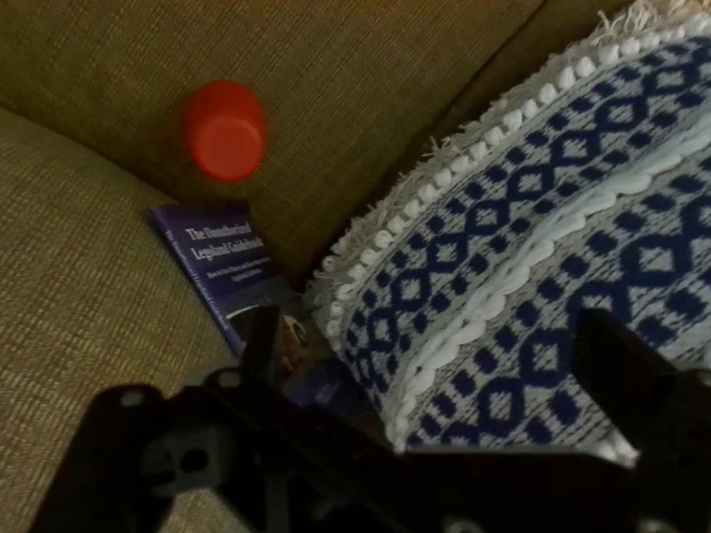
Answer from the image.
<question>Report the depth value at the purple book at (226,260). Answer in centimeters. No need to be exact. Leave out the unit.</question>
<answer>45</answer>
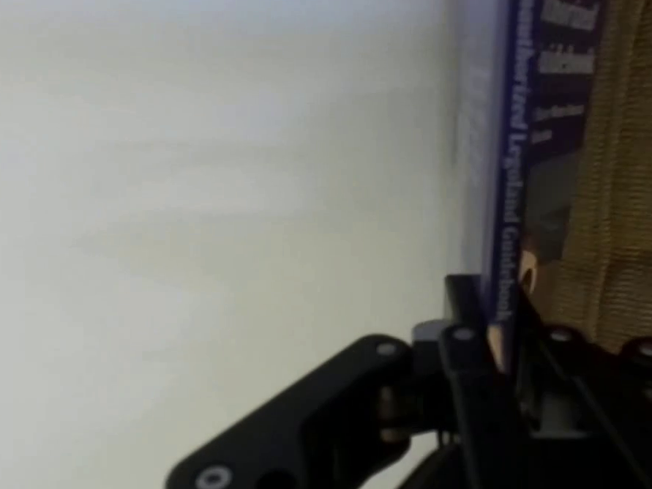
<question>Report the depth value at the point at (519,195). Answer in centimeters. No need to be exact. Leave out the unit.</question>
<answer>13</answer>
